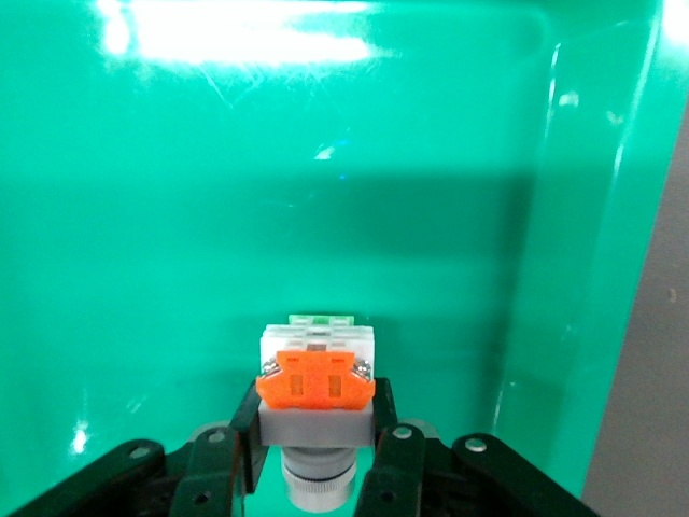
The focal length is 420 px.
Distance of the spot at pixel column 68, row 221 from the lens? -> Somewhere near 15 centimetres.
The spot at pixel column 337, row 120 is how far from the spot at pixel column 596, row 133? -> Around 8 centimetres, point to point.
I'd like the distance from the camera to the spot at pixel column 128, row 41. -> About 13 centimetres from the camera.
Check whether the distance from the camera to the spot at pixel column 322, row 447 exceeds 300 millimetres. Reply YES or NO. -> NO
